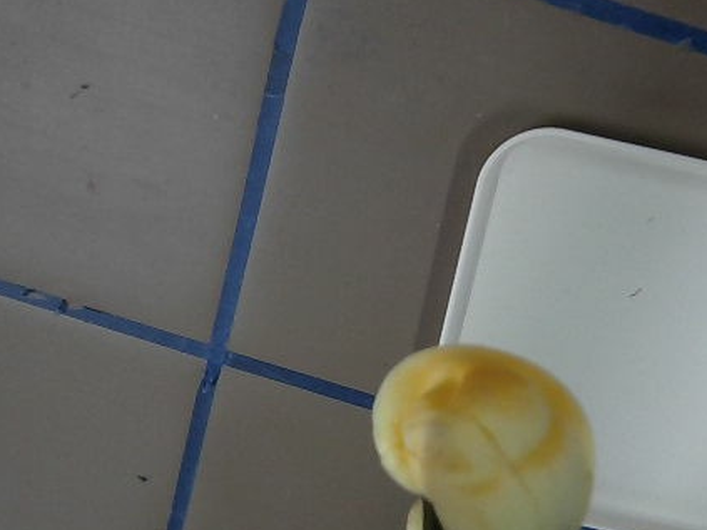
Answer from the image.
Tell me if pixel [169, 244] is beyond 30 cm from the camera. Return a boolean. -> True
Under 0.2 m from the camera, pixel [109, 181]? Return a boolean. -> False
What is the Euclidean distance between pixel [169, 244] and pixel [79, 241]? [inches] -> 2.0
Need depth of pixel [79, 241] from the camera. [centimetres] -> 43.4
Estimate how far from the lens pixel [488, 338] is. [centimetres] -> 41.0
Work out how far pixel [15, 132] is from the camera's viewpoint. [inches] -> 16.3
